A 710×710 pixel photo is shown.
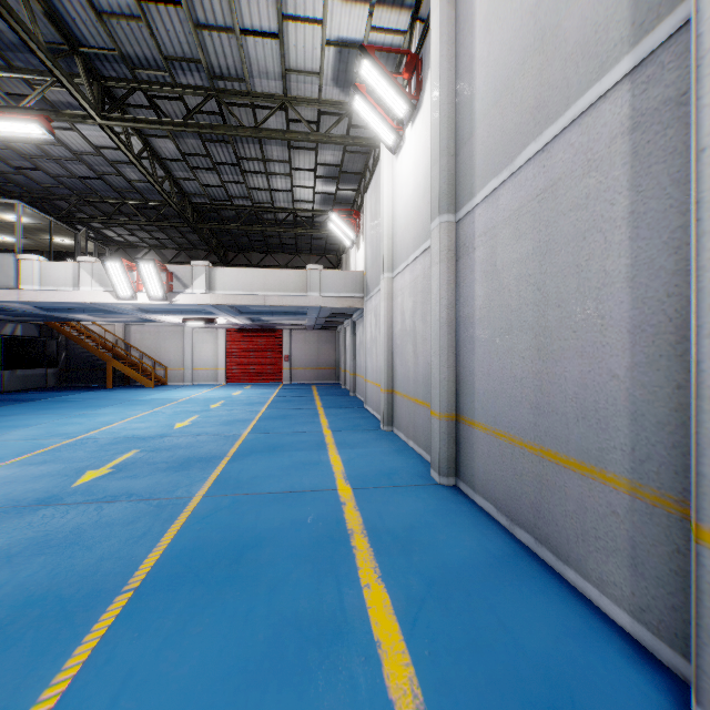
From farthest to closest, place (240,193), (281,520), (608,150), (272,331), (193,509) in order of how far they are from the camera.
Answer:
1. (272,331)
2. (240,193)
3. (193,509)
4. (281,520)
5. (608,150)

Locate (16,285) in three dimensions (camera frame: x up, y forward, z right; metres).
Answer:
(2.34, 11.96, -11.42)

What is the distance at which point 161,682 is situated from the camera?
2.15 metres

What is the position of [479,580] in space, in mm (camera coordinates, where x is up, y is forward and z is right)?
(-1984, 3119, 1097)

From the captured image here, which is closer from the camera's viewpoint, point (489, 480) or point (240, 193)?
point (489, 480)

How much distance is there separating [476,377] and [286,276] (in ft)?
33.1

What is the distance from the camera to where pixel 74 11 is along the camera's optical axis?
7445 millimetres

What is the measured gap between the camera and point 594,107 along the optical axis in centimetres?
283

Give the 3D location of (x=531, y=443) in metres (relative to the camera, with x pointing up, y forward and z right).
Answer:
(-0.90, 3.61, 1.80)

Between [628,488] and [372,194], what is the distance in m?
11.6

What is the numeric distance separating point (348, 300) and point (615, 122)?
1110 centimetres

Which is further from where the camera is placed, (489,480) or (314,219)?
(314,219)

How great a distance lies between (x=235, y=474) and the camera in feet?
19.4

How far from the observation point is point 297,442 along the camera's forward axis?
8086 mm

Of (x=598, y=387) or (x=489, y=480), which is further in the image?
(x=489, y=480)

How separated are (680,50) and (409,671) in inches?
165

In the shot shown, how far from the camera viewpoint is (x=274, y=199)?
1641cm

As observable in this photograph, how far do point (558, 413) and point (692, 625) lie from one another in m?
1.60

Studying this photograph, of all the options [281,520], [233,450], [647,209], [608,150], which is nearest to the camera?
[647,209]

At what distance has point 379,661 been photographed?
2.29 metres

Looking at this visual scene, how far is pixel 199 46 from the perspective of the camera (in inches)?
322

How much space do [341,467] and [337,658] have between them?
3.94 m

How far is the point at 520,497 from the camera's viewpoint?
3.79 metres
